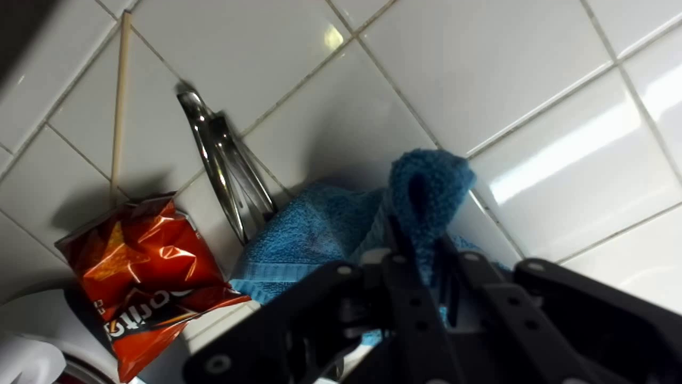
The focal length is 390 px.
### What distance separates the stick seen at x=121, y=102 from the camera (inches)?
11.2 inches

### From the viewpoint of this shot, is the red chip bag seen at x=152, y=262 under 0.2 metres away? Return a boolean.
False

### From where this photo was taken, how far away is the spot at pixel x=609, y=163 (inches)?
10.2 inches

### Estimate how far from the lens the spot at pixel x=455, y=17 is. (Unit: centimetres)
23.3 centimetres

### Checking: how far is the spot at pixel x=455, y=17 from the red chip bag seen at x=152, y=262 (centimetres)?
27.8 centimetres

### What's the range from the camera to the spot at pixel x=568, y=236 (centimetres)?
28.7 centimetres

